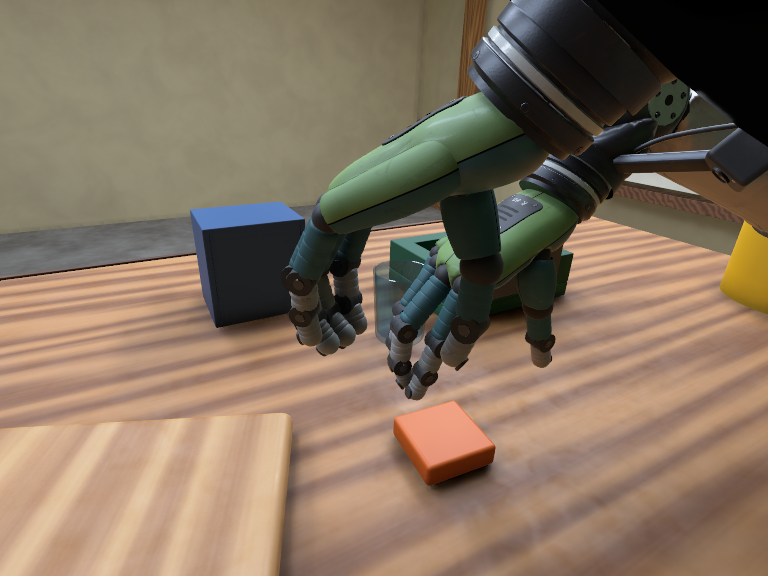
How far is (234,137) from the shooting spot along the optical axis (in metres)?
4.237

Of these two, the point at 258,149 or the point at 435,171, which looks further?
the point at 258,149

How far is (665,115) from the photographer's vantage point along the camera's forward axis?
0.938ft

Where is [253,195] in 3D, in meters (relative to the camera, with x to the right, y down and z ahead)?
(-1.356, -0.961, 4.534)

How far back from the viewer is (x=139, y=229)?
387.6 cm

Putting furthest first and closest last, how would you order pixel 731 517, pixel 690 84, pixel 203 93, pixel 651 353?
pixel 203 93
pixel 651 353
pixel 731 517
pixel 690 84

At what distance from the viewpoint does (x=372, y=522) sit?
1.104ft

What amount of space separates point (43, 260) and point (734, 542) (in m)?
3.930

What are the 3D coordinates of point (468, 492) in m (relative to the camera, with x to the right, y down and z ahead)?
(0.071, 0.171, 0.365)

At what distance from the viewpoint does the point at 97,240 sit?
3.573 meters

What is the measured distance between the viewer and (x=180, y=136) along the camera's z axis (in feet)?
13.158

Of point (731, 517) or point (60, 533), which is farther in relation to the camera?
point (731, 517)

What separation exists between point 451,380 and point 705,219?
2943 millimetres

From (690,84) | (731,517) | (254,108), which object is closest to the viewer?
(690,84)

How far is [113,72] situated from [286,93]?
1.464 metres

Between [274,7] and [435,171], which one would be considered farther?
[274,7]

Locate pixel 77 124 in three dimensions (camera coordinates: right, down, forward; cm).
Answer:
(-253.9, -135.4, 361.5)

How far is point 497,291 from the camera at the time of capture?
24.58 inches

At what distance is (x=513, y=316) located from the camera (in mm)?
658

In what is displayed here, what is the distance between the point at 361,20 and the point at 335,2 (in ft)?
1.013

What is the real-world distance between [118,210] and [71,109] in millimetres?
871

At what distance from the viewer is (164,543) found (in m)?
0.290

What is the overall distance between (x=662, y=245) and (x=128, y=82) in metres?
4.196
